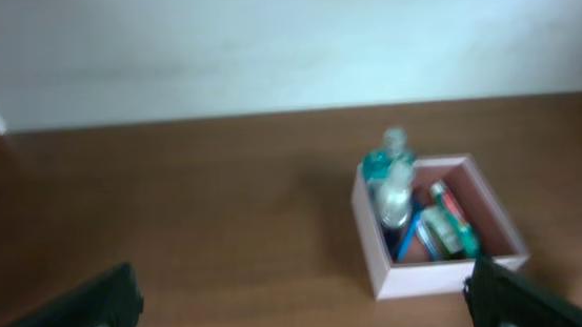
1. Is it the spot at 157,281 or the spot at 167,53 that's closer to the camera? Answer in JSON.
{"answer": "spot at 157,281"}
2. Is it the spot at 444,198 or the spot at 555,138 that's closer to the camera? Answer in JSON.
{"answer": "spot at 444,198"}
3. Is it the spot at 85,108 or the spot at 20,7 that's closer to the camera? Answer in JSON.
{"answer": "spot at 20,7"}
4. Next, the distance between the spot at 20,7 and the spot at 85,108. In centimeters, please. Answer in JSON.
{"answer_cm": 21.3}
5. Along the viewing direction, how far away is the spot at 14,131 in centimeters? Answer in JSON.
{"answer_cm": 76.4}
